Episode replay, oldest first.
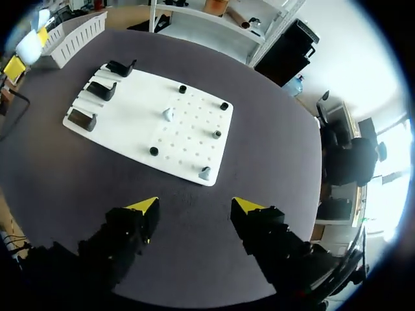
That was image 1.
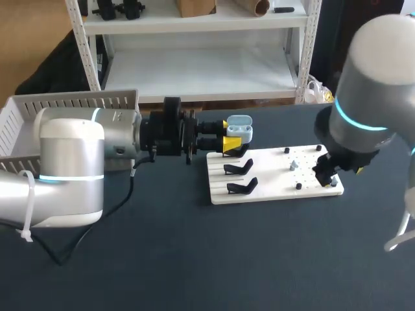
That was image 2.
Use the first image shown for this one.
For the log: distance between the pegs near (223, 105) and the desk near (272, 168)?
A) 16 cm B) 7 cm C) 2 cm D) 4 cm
A) 16 cm
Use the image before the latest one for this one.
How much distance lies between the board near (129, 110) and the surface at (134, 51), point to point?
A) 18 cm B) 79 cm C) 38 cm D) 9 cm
A) 18 cm
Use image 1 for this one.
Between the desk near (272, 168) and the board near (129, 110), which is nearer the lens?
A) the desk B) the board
B) the board
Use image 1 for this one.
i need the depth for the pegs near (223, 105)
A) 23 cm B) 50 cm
A) 23 cm
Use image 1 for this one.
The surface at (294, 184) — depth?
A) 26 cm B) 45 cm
A) 26 cm
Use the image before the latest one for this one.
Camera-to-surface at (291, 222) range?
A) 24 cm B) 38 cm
A) 24 cm
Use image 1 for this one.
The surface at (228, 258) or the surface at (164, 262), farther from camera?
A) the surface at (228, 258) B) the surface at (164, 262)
A) the surface at (228, 258)
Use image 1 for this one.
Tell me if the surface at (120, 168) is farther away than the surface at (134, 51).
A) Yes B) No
B) No
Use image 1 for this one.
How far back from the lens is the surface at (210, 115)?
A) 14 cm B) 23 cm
B) 23 cm
